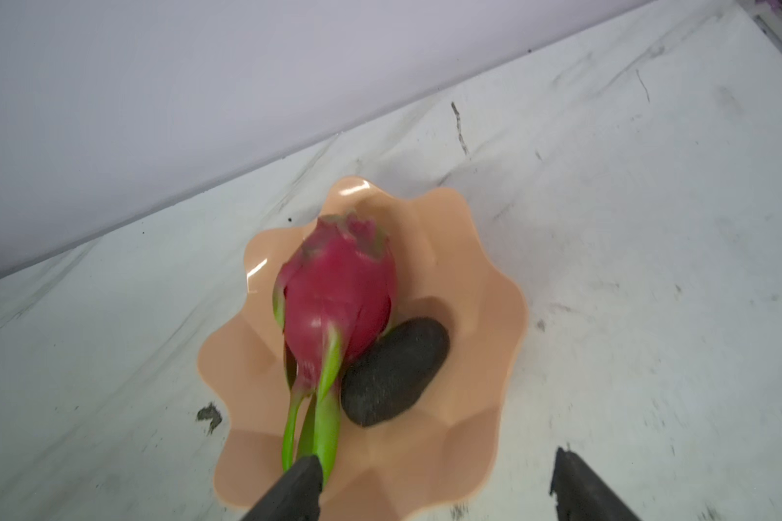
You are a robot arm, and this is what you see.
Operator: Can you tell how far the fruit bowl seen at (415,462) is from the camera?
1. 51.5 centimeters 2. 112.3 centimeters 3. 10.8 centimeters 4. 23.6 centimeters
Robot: 4
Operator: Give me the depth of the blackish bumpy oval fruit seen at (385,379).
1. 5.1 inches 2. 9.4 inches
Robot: 2
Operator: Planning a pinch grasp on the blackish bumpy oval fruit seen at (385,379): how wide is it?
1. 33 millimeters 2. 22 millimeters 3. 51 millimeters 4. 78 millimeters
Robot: 3
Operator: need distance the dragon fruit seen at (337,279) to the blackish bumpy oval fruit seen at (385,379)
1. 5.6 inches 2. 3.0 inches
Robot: 2
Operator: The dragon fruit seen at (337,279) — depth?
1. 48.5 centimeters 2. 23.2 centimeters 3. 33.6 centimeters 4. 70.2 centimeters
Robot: 2
